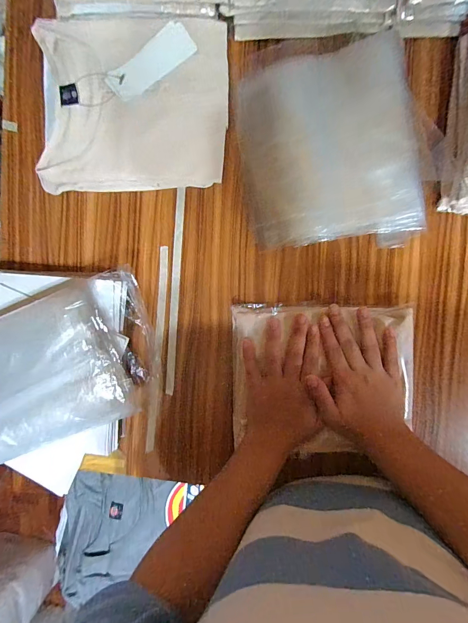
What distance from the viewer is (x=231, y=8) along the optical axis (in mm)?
416

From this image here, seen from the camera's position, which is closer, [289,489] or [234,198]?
[289,489]

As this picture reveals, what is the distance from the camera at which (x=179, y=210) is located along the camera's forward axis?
1.594 ft

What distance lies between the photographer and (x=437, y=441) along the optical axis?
0.46m

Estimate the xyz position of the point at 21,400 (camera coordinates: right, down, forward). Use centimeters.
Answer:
(-27.0, 11.3, 41.4)

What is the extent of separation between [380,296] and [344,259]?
7.4 centimetres

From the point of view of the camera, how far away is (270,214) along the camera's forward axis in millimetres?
462

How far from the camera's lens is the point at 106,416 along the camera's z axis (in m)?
0.43

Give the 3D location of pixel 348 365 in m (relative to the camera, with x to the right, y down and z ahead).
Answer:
(0.151, 0.071, 0.431)

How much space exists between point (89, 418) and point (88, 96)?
1.402 ft

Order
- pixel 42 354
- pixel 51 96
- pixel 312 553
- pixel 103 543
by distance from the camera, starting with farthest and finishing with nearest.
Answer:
pixel 103 543 > pixel 51 96 > pixel 42 354 > pixel 312 553

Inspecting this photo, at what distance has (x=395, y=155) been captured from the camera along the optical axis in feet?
1.40

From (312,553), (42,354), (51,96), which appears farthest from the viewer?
(51,96)

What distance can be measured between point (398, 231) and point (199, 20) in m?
0.38

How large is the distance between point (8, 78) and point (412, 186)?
1.988ft

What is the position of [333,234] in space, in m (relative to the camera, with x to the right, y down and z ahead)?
(0.137, -0.107, 0.451)

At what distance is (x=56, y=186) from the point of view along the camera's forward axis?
476 millimetres

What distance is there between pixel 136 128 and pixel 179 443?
46.0cm

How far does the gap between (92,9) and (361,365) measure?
0.59 metres

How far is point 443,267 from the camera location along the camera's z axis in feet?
1.47

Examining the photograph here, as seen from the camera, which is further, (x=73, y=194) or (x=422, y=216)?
(x=73, y=194)

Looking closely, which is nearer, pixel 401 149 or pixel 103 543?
pixel 401 149

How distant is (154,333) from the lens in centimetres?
49.7
